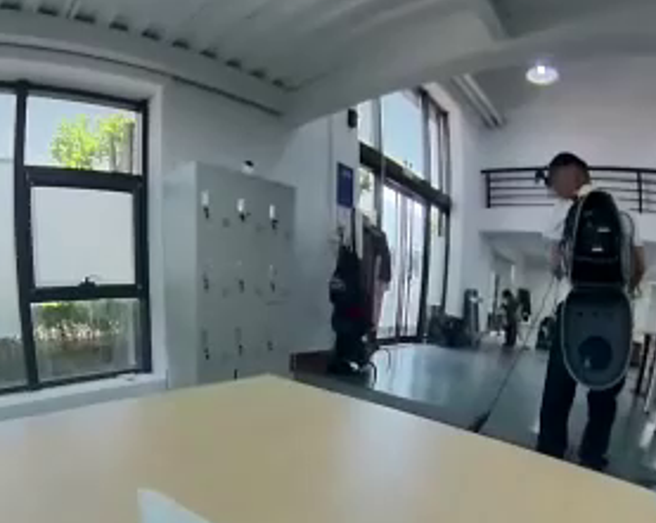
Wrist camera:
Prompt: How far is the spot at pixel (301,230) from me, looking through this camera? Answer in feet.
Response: Around 11.8 ft

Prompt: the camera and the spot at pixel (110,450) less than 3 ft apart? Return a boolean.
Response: True

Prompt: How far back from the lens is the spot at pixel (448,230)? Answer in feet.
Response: Around 22.0 ft

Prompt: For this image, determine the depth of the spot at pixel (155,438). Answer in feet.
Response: Around 1.7 ft

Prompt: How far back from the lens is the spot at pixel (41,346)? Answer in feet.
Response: Around 6.3 ft

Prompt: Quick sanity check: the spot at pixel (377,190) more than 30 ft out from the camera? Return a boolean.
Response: False

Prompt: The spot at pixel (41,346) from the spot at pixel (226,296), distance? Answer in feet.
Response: Around 4.5 ft

